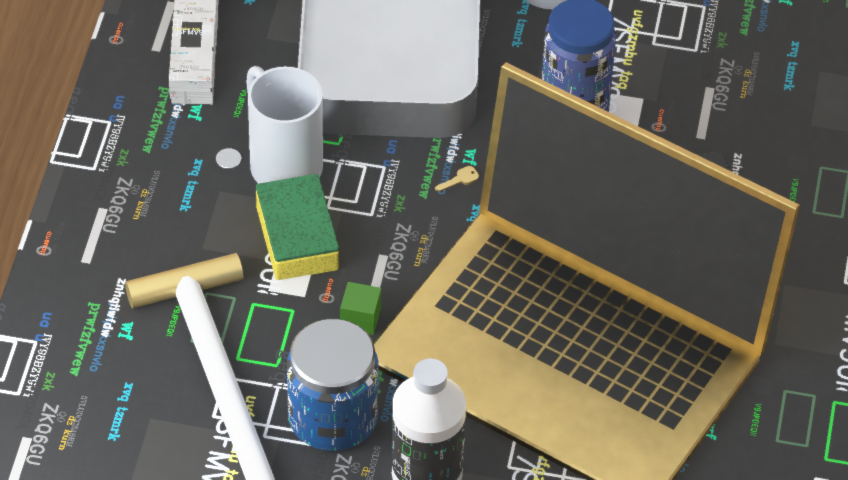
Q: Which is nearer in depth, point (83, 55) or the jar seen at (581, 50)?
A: the jar seen at (581, 50)
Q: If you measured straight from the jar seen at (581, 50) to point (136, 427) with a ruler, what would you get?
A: 0.56 metres
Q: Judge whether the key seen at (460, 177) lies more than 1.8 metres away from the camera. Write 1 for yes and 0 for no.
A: 1
